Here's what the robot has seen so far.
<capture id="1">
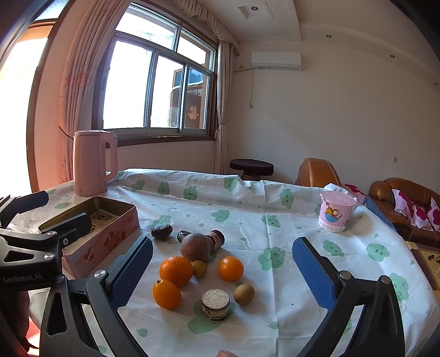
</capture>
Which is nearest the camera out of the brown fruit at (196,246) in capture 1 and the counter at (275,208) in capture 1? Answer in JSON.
{"estimate": "brown fruit"}
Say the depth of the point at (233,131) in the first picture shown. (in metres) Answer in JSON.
{"estimate_m": 2.64}
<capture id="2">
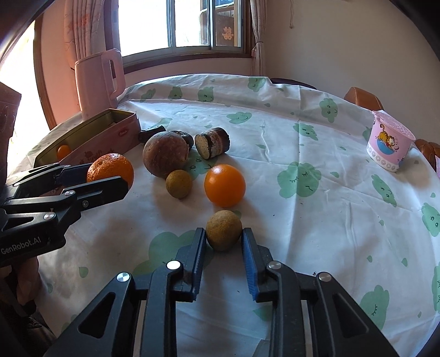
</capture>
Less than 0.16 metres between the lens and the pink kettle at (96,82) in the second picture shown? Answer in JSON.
{"estimate": false}
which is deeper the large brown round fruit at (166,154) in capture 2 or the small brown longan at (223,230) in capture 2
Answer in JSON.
{"estimate": "large brown round fruit"}
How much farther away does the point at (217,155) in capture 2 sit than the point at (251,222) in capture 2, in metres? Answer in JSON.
{"estimate_m": 0.06}
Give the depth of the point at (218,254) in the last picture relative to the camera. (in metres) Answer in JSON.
{"estimate_m": 0.12}
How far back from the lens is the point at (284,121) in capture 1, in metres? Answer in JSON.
{"estimate_m": 2.26}
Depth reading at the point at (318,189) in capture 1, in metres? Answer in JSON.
{"estimate_m": 0.50}
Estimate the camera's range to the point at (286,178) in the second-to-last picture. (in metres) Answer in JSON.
{"estimate_m": 2.46}
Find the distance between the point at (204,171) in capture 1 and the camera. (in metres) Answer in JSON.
{"estimate_m": 2.44}
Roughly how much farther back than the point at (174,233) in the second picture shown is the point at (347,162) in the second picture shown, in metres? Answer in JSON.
{"estimate_m": 0.07}
